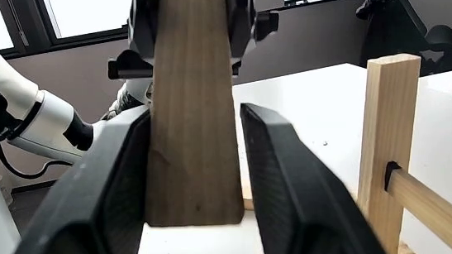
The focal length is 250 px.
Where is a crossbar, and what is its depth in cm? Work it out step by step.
Location: (436, 213)
Opposite edges: (425, 226), (447, 201)
Size in the image = √((447 − 425)² + (226 − 201)²) = 33 px
Physical size ≈ 2.4 cm
Distance = focal length × physical size ÷ size in the image = 250 × 2.4 ÷ 33 = 18.2 cm
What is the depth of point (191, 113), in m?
0.096
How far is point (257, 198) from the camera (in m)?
0.079
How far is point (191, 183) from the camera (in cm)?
8.4
